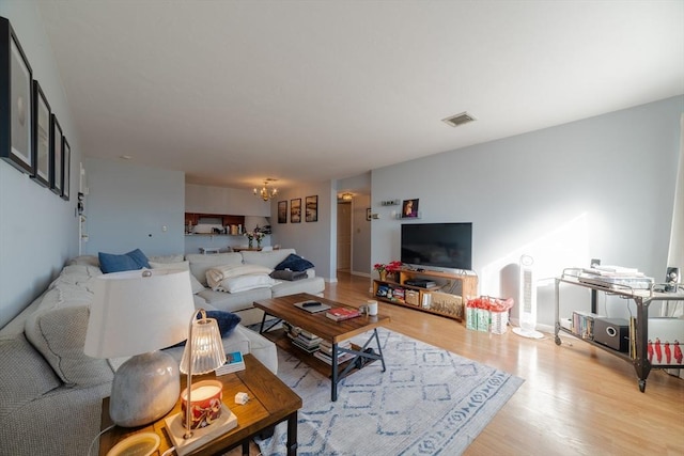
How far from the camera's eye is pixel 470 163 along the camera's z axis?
3.74 m

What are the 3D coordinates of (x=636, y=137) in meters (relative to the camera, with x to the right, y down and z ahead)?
(2.84, -0.88, 2.55)

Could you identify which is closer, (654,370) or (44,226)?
(44,226)

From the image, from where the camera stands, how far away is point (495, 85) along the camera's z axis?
2.13 meters

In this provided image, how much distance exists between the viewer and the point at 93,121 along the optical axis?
2846mm

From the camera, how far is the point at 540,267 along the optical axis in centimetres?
312

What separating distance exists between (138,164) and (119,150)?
902mm

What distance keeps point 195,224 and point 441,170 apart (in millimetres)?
6124

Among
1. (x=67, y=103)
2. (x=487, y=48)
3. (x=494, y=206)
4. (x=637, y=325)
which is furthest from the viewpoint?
(x=494, y=206)

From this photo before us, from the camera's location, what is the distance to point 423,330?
311cm

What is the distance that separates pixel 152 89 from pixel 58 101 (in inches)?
24.6

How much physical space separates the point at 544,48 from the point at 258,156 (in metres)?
3.57

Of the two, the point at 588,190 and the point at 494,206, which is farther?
the point at 494,206

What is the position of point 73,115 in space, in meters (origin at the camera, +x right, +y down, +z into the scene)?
(-2.72, -1.14, 2.68)

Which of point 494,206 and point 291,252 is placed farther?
point 291,252

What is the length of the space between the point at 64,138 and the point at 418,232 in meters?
4.04

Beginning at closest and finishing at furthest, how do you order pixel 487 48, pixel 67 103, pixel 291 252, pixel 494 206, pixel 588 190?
1. pixel 487 48
2. pixel 67 103
3. pixel 588 190
4. pixel 494 206
5. pixel 291 252

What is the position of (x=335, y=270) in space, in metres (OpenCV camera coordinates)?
(-0.16, 0.99, 6.11)

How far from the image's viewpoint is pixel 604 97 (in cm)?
236

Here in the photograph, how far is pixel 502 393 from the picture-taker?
189 cm

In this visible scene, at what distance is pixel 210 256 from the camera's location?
3549mm

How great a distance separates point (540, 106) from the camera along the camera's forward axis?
8.20ft

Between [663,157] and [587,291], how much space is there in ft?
4.63
